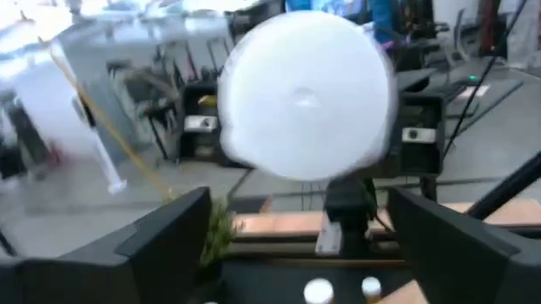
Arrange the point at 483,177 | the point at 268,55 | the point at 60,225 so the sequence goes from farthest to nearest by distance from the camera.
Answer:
the point at 60,225, the point at 483,177, the point at 268,55

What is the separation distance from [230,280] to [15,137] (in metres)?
4.931

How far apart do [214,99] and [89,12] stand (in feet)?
15.038

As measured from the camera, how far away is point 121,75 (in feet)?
13.154

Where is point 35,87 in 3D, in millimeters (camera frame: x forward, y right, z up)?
(3883, -3236, 889)

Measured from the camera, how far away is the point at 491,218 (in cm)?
54.7

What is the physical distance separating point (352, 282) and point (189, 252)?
0.506m

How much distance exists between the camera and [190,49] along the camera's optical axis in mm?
4067

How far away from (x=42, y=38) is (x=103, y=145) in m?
1.563

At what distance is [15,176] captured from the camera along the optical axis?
4091mm

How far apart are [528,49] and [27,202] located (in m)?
7.439

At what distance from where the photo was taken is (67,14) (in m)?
3.683

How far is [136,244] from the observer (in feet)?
0.213

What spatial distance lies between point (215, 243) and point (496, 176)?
7.721ft

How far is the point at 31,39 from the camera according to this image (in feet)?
12.142

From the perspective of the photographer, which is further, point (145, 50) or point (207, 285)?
point (145, 50)

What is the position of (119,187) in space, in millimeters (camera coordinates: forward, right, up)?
(4076, -2188, -510)

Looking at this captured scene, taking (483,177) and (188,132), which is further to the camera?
(483,177)

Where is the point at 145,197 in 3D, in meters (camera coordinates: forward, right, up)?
(3.473, -1.542, -0.563)

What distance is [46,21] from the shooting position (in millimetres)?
3659

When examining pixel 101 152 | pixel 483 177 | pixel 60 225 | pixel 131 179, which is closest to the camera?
pixel 483 177

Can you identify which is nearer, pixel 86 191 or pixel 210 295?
pixel 210 295

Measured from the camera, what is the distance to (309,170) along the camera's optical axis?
8.9cm
